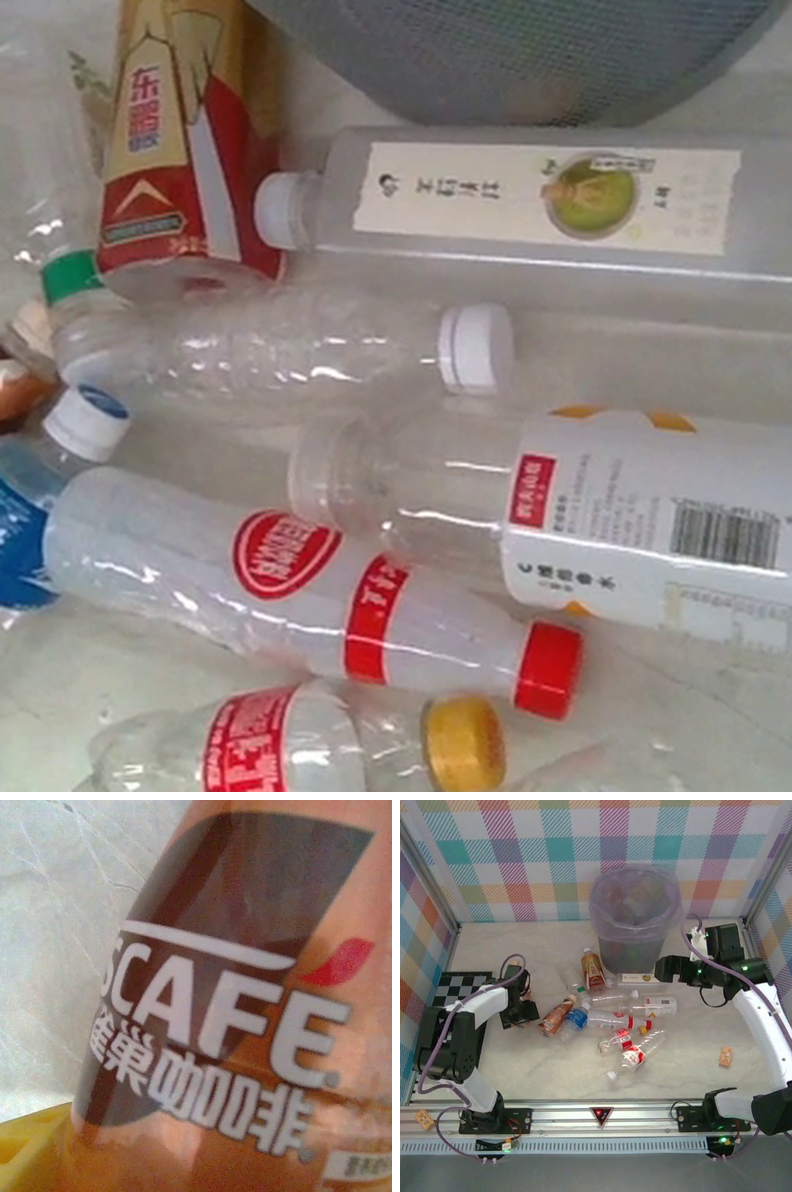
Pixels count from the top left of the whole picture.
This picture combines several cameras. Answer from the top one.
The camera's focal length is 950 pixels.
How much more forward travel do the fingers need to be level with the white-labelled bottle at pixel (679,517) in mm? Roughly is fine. 149 mm
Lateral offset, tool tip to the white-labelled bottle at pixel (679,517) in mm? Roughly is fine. right 88 mm
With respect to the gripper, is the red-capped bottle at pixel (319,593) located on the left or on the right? left
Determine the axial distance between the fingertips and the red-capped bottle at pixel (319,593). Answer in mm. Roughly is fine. 190 mm
